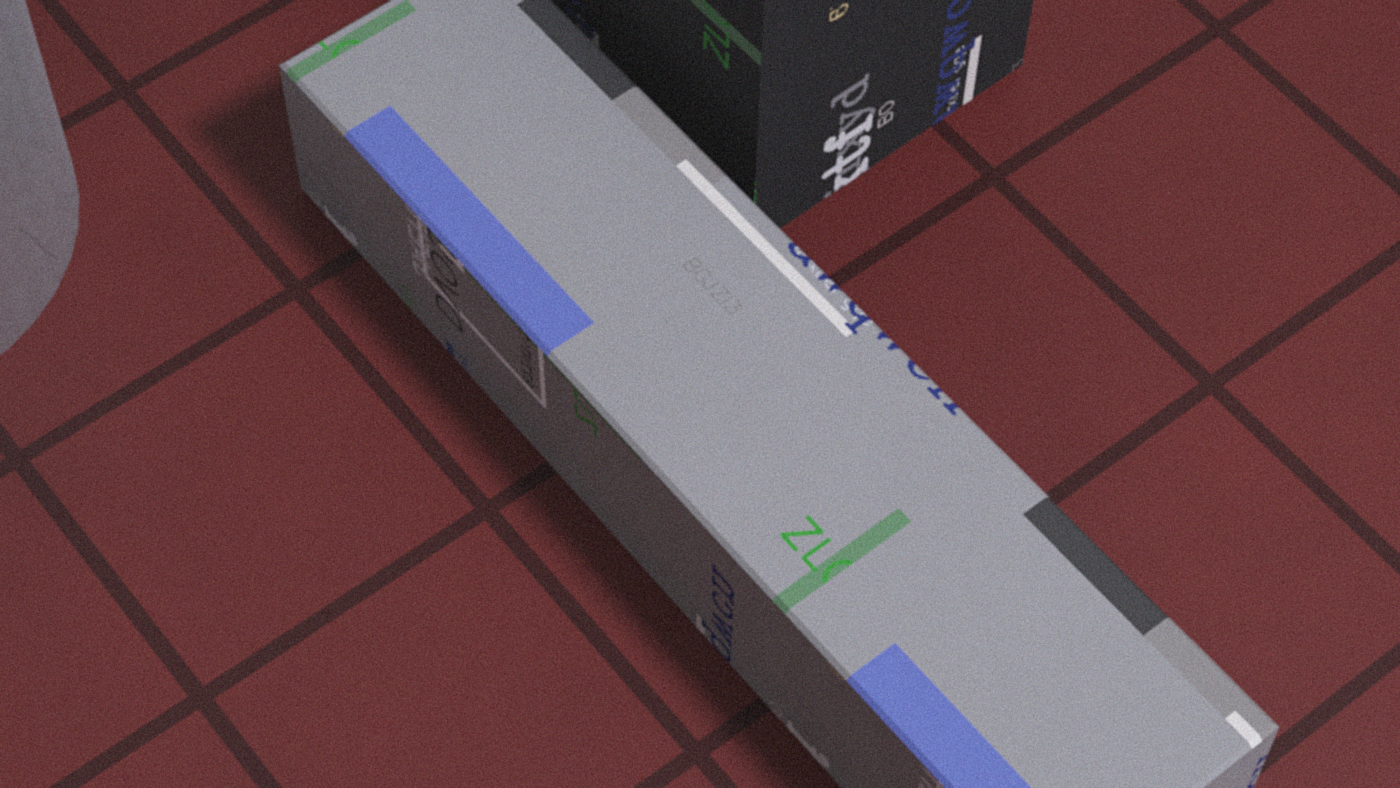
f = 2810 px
### How much distance separates the camera from the spot at pixel (645, 541)? Reply in plain English.
In camera coordinates, the spot at pixel (645, 541) has a depth of 45.1 centimeters.

### Which one is deeper in the image, the spot at pixel (1224, 554) or the spot at pixel (1203, 774)? Reply in plain English.
Seen from the camera, of the spot at pixel (1203, 774) and the spot at pixel (1224, 554) the further one is the spot at pixel (1224, 554).

### Depth to the spot at pixel (402, 749), please. Reply in plain English.
The z-distance from the camera to the spot at pixel (402, 749) is 44.2 centimeters.

### Range to the spot at pixel (721, 70)? Reply in plain English.
The depth of the spot at pixel (721, 70) is 46.4 centimeters.

### From this vantage point, how far off is the spot at pixel (884, 83)? Reply in plain English.
The estimated depth of the spot at pixel (884, 83) from the camera is 48.5 centimeters.

### Say the depth of the spot at pixel (590, 645). Reply in plain English.
The distance between the lens and the spot at pixel (590, 645) is 45.2 centimeters.

